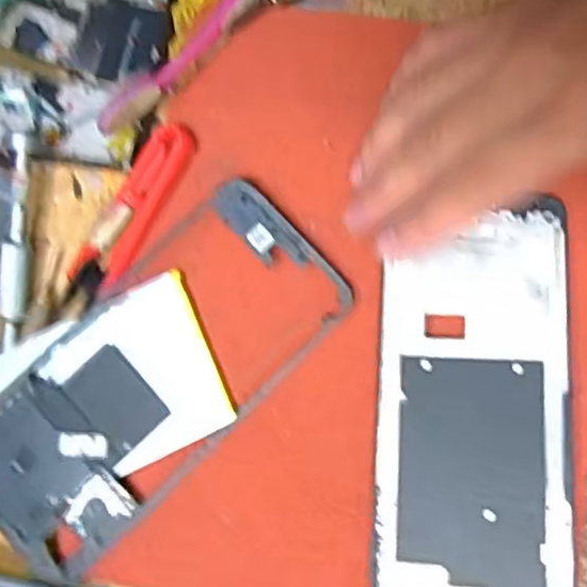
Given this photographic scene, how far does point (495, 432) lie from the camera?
0.27 m

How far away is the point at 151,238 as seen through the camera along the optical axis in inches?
12.02

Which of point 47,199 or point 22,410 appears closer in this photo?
point 22,410

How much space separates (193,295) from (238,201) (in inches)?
1.78

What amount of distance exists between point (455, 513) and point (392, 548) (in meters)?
0.03

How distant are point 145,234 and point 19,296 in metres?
0.06

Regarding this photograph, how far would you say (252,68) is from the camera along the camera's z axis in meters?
0.30

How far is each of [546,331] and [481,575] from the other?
94 millimetres

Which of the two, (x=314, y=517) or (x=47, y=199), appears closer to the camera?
(x=314, y=517)

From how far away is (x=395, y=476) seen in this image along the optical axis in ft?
0.90

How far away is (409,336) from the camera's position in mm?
276

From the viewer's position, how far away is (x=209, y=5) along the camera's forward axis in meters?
0.31

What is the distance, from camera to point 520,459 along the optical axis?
264 millimetres

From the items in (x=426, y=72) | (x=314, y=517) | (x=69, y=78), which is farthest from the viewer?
(x=69, y=78)

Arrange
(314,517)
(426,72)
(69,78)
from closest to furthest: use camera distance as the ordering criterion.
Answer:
(426,72), (314,517), (69,78)

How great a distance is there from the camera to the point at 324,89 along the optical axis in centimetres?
29.5

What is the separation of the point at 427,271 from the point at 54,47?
0.685 ft

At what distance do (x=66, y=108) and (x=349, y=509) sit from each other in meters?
0.22

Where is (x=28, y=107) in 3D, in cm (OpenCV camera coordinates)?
(-12.4, -8.9, 32.9)

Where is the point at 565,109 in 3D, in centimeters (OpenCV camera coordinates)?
(9.1, -6.1, 21.3)

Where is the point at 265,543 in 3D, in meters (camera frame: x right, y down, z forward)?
(-0.009, 0.096, 0.287)

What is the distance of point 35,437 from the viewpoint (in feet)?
0.98

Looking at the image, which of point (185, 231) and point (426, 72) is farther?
point (185, 231)
